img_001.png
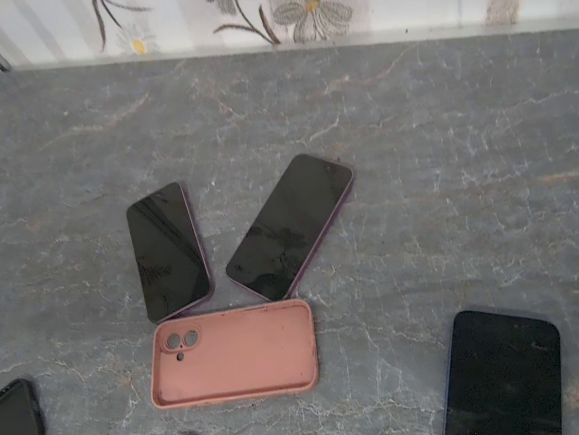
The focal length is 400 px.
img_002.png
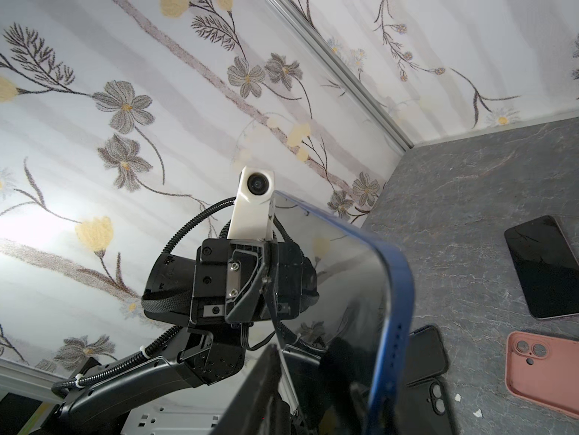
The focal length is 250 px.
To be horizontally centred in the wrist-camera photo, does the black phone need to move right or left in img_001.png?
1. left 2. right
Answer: 1
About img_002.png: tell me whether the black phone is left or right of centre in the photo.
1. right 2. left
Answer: 1
